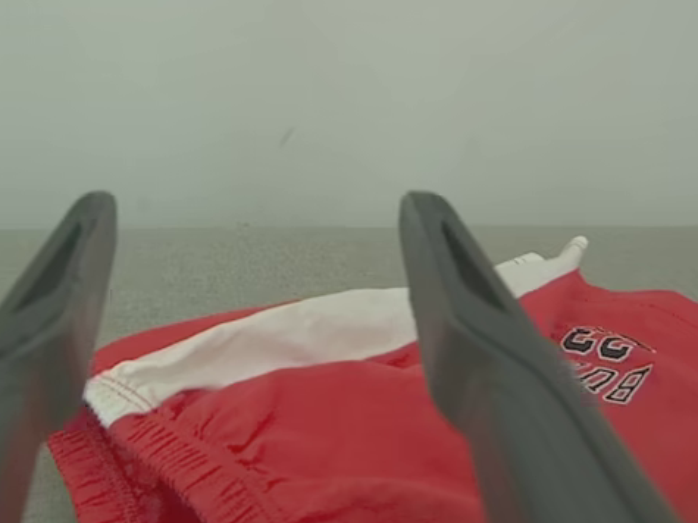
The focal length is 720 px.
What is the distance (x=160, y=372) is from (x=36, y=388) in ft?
0.57

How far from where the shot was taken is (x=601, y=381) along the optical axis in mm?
333

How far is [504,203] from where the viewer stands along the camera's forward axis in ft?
2.29

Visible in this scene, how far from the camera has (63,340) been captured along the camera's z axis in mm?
79

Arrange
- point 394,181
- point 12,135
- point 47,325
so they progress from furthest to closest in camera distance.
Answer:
1. point 394,181
2. point 12,135
3. point 47,325

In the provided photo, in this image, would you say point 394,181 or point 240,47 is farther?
point 394,181

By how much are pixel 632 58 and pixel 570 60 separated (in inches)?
2.45

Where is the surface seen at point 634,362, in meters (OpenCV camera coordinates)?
(0.122, 0.042, 0.343)

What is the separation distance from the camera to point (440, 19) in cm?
58.3

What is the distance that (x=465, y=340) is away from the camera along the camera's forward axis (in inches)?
3.33

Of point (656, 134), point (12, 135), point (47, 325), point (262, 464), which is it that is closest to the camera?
point (47, 325)

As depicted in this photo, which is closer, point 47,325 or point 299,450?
point 47,325

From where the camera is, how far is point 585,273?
467 millimetres

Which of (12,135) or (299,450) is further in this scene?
(12,135)

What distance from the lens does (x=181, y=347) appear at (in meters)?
0.26

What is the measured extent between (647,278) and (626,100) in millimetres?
267

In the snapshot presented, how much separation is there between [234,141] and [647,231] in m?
0.32

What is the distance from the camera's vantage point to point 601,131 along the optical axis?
69.1cm

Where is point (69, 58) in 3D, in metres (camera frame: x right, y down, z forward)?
(-0.210, -0.151, 0.504)

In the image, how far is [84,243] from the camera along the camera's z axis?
90mm

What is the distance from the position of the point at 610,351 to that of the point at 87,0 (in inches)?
15.96

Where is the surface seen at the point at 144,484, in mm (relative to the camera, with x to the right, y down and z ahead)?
(-61, 65, 217)

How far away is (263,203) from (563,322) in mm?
310
